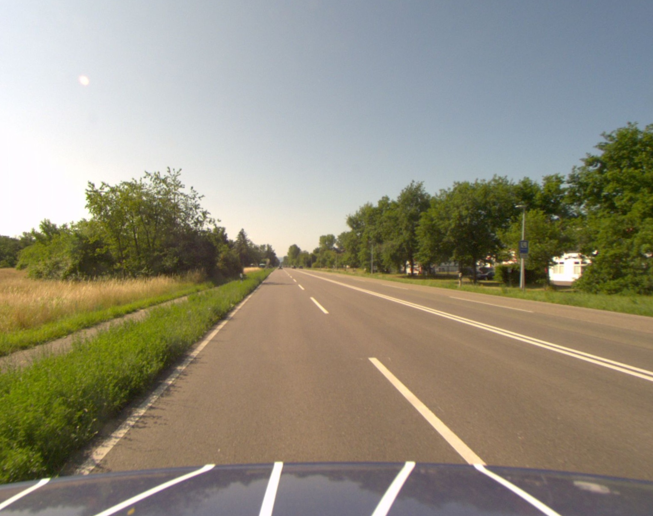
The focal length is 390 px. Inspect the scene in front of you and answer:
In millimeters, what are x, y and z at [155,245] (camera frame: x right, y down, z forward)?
(-16637, -1174, 35618)

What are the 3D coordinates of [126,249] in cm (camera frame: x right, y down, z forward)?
(-2092, -88, 3796)

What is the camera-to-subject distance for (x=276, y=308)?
14697 millimetres

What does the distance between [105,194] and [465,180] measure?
3641cm

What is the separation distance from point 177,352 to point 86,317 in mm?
5937

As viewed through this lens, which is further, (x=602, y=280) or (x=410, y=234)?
(x=410, y=234)

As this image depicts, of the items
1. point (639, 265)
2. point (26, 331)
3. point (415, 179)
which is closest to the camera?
point (26, 331)

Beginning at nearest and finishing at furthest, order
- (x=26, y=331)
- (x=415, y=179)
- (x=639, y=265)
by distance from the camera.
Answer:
(x=26, y=331) < (x=639, y=265) < (x=415, y=179)

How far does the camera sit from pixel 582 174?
3536 cm

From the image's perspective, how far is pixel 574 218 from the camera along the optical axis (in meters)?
35.9

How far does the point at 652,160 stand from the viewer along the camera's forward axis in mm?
31658

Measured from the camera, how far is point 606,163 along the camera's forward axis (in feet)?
105

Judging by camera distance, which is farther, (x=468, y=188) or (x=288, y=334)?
(x=468, y=188)

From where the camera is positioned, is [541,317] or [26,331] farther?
[541,317]

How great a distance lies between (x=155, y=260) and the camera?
32.8 meters

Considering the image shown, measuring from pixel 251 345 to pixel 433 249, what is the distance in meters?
36.0

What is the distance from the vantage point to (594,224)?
30.1 metres

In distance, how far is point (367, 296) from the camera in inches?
745

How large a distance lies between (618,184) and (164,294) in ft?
93.9

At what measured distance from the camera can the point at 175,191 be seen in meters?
33.7

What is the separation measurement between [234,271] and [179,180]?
63.7 ft

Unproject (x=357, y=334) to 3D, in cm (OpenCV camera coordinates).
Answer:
(64, 178, 916)

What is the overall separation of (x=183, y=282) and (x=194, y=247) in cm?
715
